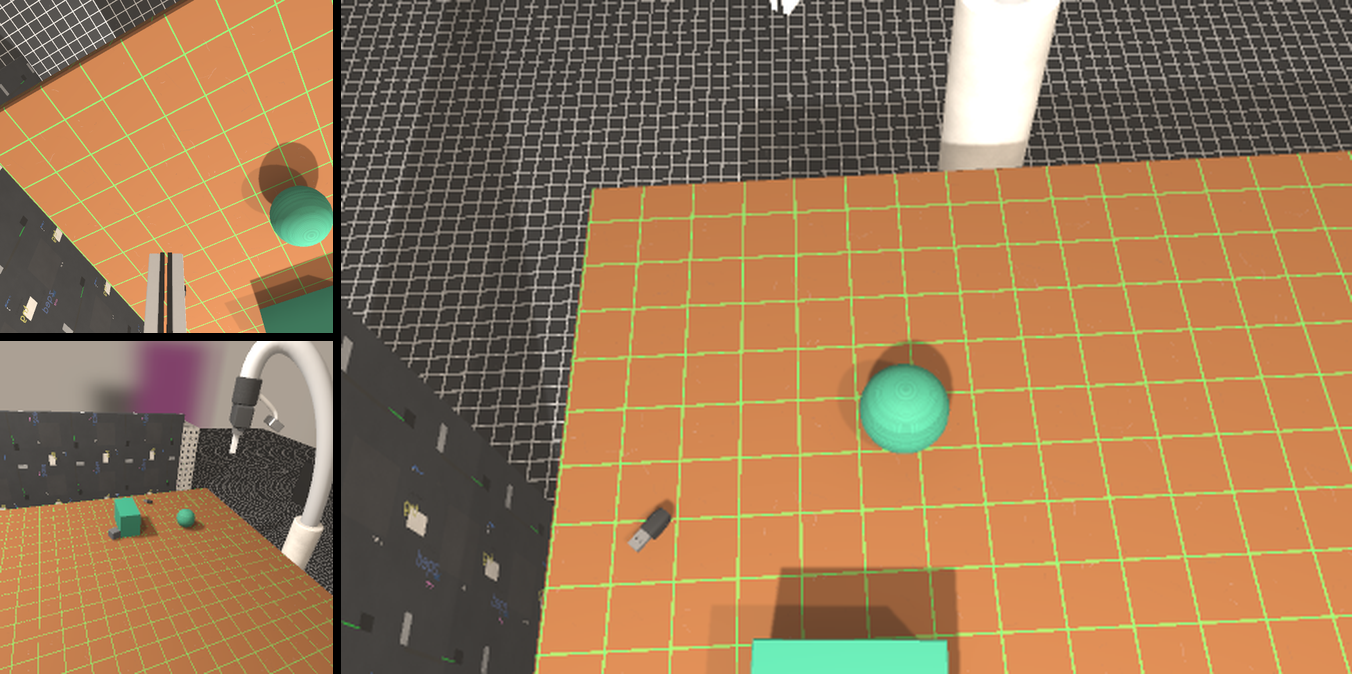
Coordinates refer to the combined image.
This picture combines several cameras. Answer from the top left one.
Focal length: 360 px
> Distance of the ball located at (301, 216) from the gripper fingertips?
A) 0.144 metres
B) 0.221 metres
B)
